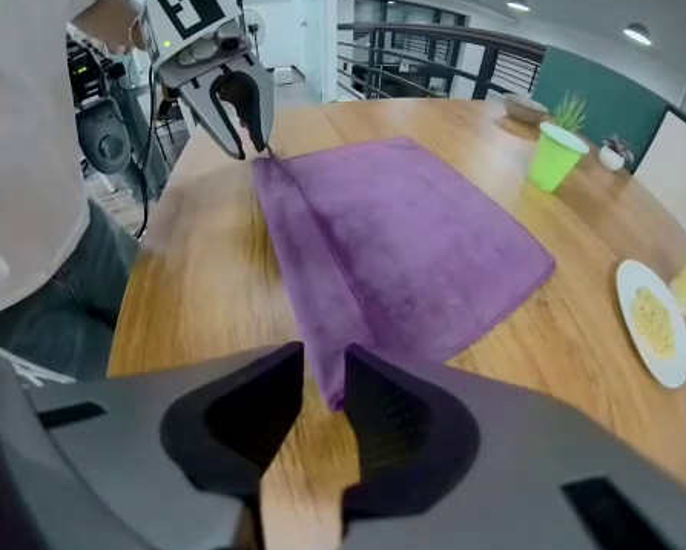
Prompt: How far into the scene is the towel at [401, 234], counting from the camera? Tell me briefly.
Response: The towel at [401, 234] appears at a camera distance of 8.2 inches.

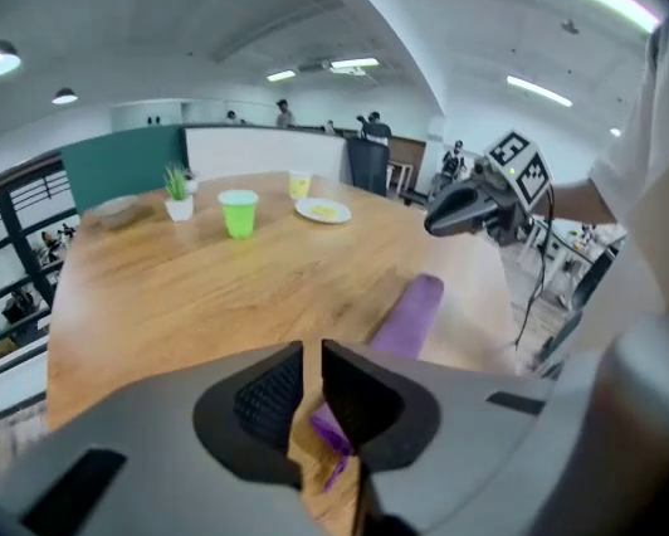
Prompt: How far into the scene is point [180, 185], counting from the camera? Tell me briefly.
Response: Point [180, 185] appears at a camera distance of 12.2 inches.

